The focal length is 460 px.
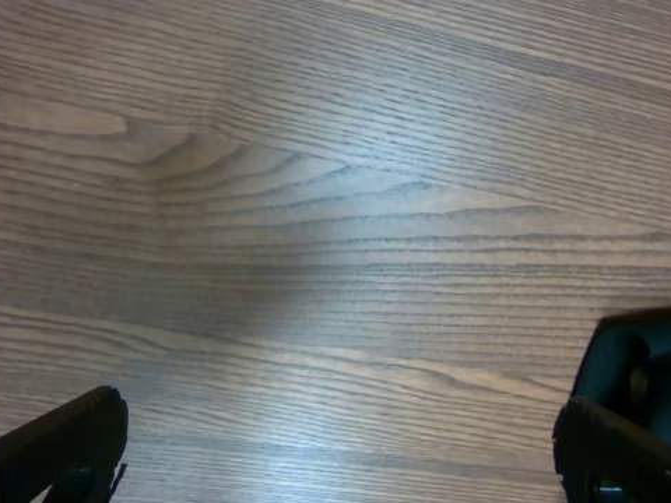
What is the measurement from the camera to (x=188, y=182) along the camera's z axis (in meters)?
0.28

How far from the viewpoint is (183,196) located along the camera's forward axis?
0.28 metres

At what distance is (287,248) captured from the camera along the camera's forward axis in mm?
289

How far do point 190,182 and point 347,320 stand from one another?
0.13m

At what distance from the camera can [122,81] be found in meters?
0.26

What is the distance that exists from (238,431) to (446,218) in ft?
0.65

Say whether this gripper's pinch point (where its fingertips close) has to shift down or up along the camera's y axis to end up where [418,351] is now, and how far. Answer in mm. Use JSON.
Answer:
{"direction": "down", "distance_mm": 35}

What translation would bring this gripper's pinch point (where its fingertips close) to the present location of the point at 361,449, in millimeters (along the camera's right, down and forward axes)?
(17, 105, 222)

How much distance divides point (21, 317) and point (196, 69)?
0.602 feet

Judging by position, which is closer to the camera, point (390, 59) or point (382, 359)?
point (390, 59)

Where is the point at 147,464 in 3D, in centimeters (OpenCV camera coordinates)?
(-12.5, 14.2, 30.2)

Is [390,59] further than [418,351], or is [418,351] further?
[418,351]

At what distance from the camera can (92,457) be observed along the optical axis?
84mm

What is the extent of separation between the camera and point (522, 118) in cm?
29.2

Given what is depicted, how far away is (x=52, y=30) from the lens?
25.4 centimetres

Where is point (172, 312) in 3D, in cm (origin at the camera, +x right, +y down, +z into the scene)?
(-10.2, 3.8, 28.7)

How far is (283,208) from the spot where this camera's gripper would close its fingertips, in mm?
201

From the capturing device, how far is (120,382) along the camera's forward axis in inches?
11.44

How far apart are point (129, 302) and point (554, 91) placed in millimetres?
303

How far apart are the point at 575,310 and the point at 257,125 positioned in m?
0.25

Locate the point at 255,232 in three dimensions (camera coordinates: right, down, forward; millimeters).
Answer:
(-50, -12, 285)

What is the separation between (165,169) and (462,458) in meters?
0.28

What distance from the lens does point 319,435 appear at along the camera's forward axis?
1.023 ft

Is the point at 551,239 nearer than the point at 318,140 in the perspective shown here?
No

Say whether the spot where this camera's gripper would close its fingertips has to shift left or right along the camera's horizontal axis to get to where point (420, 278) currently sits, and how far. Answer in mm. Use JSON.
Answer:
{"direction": "right", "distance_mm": 55}
